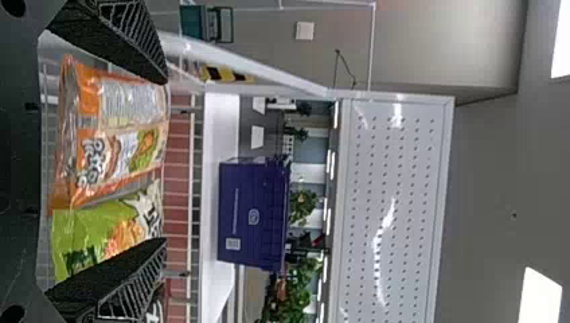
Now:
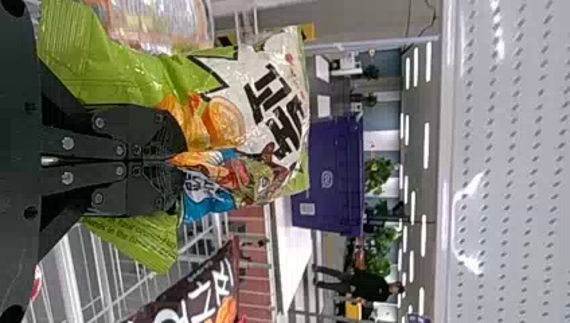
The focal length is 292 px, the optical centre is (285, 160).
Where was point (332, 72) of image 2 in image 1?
[268, 104]
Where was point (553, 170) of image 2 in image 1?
[404, 236]
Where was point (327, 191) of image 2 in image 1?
[253, 228]
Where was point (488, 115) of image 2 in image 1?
[367, 196]
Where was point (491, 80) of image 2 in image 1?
[369, 172]
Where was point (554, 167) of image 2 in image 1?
[405, 235]
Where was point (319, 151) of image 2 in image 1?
[249, 189]
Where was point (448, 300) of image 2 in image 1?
out of view
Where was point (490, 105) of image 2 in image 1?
[368, 189]
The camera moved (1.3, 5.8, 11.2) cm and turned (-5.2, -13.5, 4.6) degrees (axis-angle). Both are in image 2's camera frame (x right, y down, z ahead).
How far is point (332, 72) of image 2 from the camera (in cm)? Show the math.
Same point in image 1: (268, 104)
Lens distortion: small
With the camera's turn undone = (268, 104) rotated by (5.2, 13.5, -4.6) degrees = (332, 74)
Disparity in y = 74 - 72 = 2 px, too small to triangulate
Depth by eye ~ 841.5 cm
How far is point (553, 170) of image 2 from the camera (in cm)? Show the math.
Same point in image 1: (404, 236)
Lens distortion: small
With the camera's turn undone = (404, 236) rotated by (5.2, 13.5, -4.6) degrees = (497, 203)
Disparity in x = 497 - 553 = -56 px
Pixels from centre = 497 - 285 = 212 px
Depth = (focal length * move right - pixels from centre * move ahead) / disparity = (292 * 1.3 - 212 * 11.2) / (-56) = (379.6 - 2374.4) / (-56) = -1994.8 / (-56) = 35.6 cm
